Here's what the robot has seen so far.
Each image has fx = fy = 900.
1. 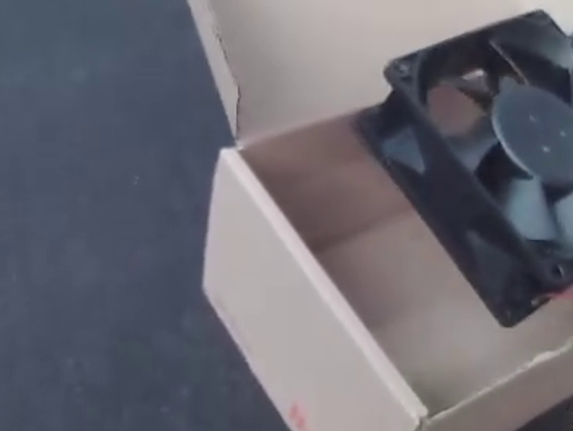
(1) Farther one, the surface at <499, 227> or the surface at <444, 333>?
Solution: It would be the surface at <444, 333>.
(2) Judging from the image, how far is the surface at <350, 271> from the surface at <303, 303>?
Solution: The distance is about 4.4 inches.
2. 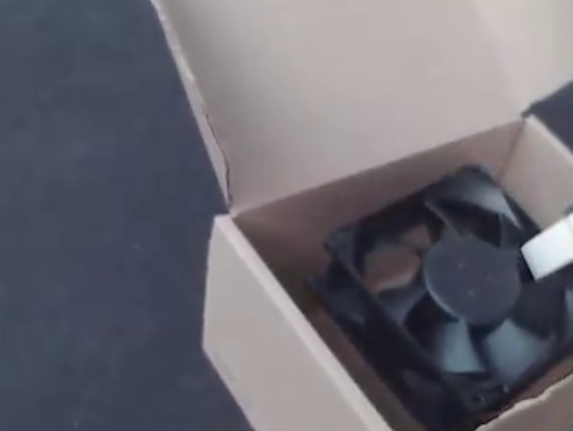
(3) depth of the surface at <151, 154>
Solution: It's roughly 19.6 inches from the lens.
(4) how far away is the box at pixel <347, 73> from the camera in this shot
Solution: I'd estimate 15.2 inches.
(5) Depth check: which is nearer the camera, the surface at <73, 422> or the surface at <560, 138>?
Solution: The surface at <73, 422> is the nearer one.
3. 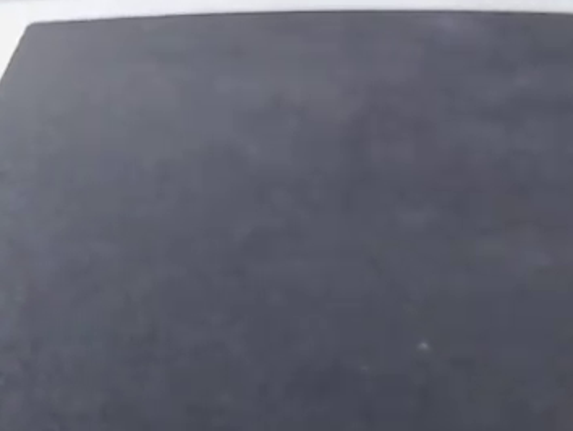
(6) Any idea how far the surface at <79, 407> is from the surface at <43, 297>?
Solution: My estimate is 3.9 inches.
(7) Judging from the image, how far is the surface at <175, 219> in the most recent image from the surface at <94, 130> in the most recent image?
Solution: About 6.4 inches, straight-line.
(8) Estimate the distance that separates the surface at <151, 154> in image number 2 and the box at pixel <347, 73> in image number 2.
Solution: Best guess: 6.1 inches.
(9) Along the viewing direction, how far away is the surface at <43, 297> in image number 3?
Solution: The surface at <43, 297> in image number 3 sits about 18.8 inches away.
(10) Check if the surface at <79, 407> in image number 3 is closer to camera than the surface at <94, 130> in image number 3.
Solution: yep
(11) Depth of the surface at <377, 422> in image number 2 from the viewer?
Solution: About 11.4 inches.
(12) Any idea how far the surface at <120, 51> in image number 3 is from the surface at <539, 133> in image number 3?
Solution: Close to 16.2 inches.
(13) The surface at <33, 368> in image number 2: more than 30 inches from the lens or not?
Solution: nope
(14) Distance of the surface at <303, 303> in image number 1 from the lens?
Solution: Estimated at 12.0 inches.
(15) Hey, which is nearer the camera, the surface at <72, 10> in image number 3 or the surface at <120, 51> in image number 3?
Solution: The surface at <120, 51> in image number 3, it seems.
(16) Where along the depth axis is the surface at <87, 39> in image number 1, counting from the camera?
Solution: 19.3 inches.
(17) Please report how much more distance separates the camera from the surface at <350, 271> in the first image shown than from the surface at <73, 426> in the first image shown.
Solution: It's 2.9 inches deeper.
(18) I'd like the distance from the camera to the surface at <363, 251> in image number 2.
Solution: Close to 15.2 inches.
